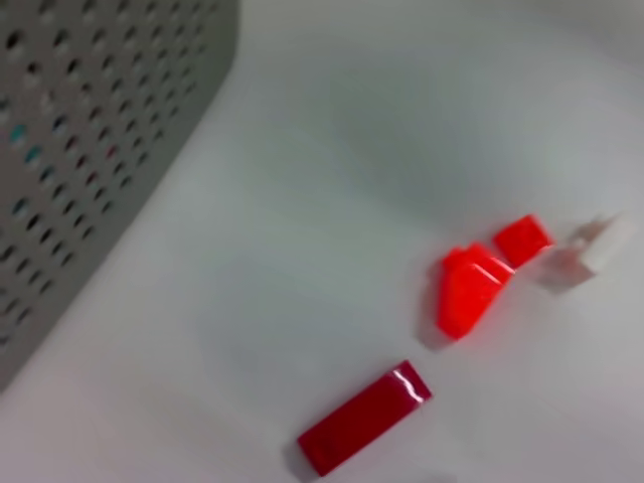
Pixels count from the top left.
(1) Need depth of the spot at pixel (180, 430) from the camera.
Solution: It's about 21.3 cm away.
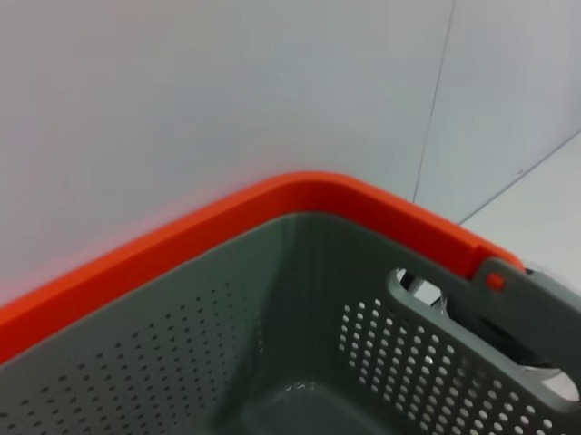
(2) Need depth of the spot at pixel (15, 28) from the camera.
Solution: It's about 19.4 cm away.
